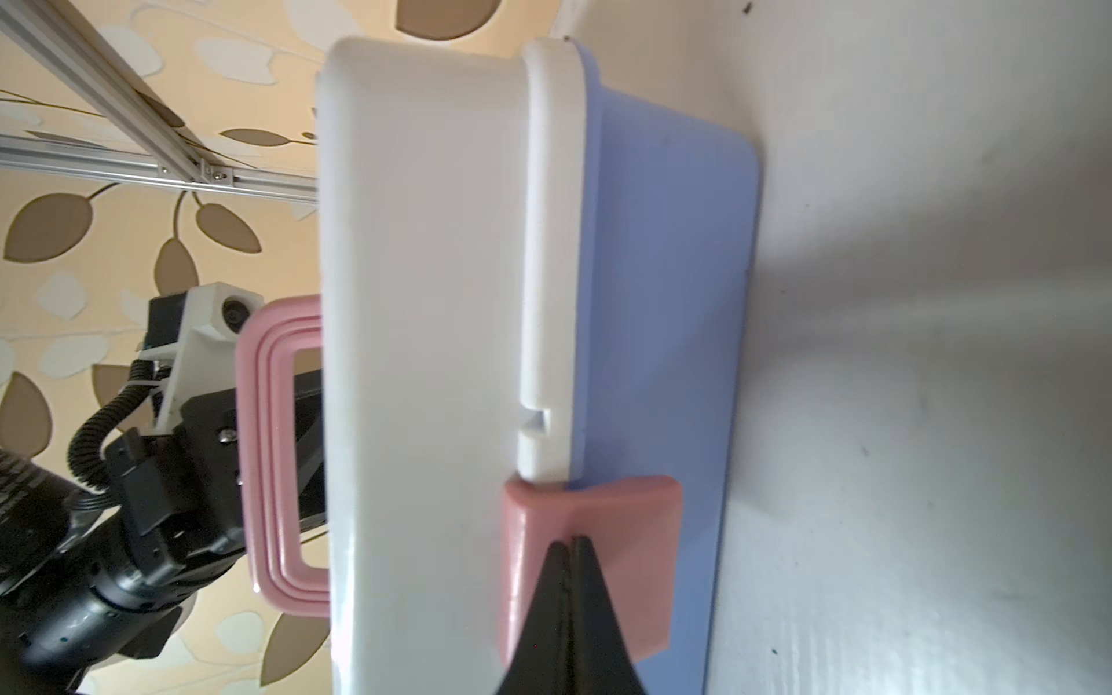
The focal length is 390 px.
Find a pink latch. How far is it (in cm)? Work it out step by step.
Pixel: (283, 326)
Edges: (277, 300), (286, 612)
Span in the image = sqrt((286 - 277)^2 + (612 - 300)^2) = 312 px
Actual span ≈ 11.9 cm
Distance = focal length * actual span / span in the image = 390 * 11.9 / 312 = 14.9 cm
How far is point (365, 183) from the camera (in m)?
0.089
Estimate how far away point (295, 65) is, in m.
0.406
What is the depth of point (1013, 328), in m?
0.076
